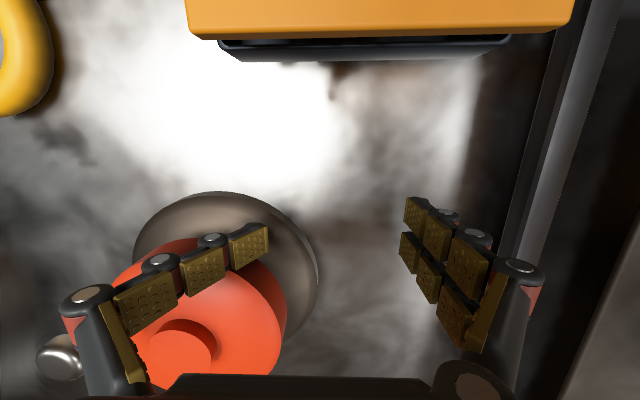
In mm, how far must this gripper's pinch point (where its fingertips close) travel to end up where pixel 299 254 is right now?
27

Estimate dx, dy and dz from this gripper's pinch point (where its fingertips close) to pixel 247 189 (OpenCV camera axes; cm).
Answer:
(-5.1, -2.6, 1.4)

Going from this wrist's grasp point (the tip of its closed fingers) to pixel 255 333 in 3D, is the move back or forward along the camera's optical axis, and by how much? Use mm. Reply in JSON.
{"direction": "back", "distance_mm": 26}

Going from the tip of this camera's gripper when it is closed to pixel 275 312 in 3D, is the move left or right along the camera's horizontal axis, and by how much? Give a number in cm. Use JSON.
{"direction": "left", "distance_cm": 2.3}

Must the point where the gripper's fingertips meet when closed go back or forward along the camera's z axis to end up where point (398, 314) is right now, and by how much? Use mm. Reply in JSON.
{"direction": "forward", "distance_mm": 45}

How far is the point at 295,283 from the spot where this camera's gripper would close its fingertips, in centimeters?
5.0

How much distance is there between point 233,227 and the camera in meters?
0.171

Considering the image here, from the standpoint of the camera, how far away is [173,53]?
155 millimetres

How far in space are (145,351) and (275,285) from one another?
0.087 meters

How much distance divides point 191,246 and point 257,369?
0.087 meters

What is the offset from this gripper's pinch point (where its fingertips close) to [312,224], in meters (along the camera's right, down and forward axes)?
(-0.002, 0.001, 0.021)

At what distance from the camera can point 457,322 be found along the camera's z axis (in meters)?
0.104

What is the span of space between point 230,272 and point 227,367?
0.066m

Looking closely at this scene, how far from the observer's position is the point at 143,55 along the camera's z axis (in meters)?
0.156

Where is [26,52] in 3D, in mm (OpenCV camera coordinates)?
(-173, -87, 142)

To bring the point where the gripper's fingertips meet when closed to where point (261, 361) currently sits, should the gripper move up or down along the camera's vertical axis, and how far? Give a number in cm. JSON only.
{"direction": "down", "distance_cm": 8.1}

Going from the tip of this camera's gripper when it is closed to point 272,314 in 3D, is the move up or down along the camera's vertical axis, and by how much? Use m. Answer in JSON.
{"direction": "down", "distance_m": 0.048}

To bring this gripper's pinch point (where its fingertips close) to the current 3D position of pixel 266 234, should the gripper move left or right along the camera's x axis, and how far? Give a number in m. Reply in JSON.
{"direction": "left", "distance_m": 0.029}

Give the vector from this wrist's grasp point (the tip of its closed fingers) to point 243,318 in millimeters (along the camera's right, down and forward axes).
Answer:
(-40, 49, -30)

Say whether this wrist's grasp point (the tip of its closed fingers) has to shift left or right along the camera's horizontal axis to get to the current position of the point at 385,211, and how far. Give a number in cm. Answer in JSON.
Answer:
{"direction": "right", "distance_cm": 5.3}
